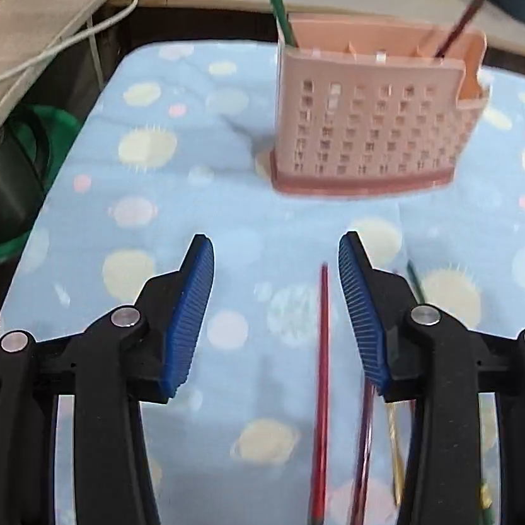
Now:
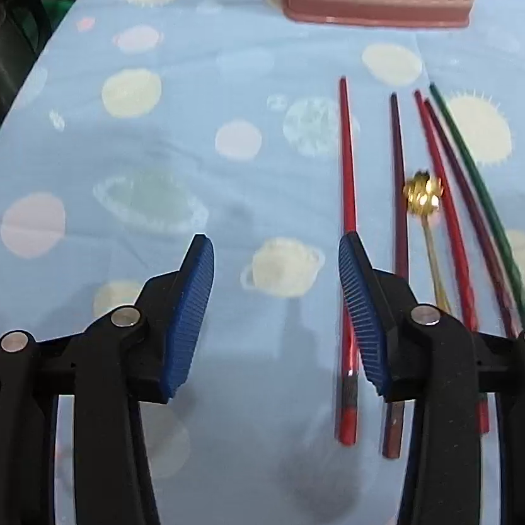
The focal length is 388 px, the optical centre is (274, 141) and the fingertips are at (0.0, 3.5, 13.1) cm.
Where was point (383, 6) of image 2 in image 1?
[368, 180]
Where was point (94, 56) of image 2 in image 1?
[91, 226]
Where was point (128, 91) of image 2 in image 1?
[126, 272]
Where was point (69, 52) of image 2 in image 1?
[68, 218]
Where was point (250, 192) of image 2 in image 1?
[237, 378]
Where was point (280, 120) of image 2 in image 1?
[265, 310]
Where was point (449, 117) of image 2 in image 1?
[423, 296]
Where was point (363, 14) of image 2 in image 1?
[349, 186]
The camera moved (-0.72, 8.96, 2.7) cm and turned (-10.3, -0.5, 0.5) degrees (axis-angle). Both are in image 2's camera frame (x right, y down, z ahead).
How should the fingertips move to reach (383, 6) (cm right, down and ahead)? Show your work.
In image 1: (368, 180)
Lens distortion: too large to triangulate
Estimated depth ≈ 31.6 cm
Right of the camera ≈ 9.5 cm
Down from the camera ≈ -11.8 cm
Offset = (right, down, depth) - fingertips = (9.5, -11.8, 31.6) - (0.0, 3.5, 13.1) = (9.5, -15.3, 18.5) cm
Is that point where the fingertips would close? no
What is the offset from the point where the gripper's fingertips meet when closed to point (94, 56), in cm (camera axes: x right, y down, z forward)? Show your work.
In image 1: (91, 226)
Lens distortion: too large to triangulate
Estimated depth ≈ 29.1 cm
Right of the camera ≈ -14.9 cm
Down from the camera ≈ -7.0 cm
Offset = (right, down, depth) - fingertips = (-14.9, -7.0, 29.1) - (0.0, 3.5, 13.1) = (-14.9, -10.5, 16.0) cm
Is that point where the fingertips would close? no
